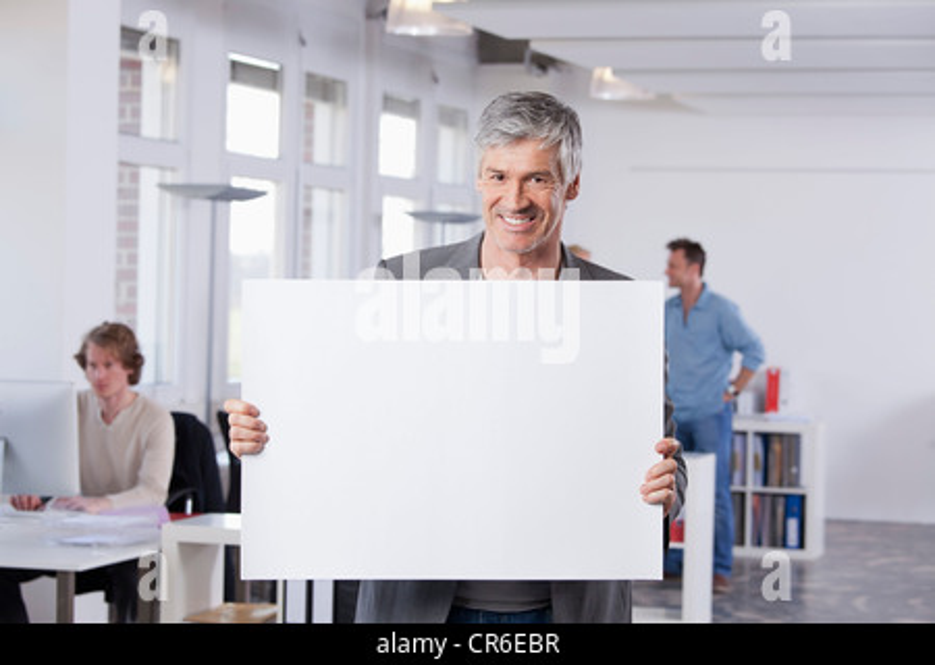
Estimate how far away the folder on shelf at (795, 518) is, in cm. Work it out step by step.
Opposite edges: (794, 494), (793, 549)
Actual size ≈ 29.8 cm
Size in pixels = √((794 − 793)² + (549 − 494)²) = 55 px
Focal length ≈ 1520 px
Depth = focal length × actual size ÷ size in pixels = 1520 × 29.8 ÷ 55 = 823.6 cm
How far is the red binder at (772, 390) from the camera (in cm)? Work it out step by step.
Opposite edges: (773, 366), (771, 413)
Actual size ≈ 27.6 cm
Size in pixels = √((773 − 771)² + (413 − 366)²) = 47 px
Depth = focal length × actual size ÷ size in pixels = 1520 × 27.6 ÷ 47 = 892.6 cm
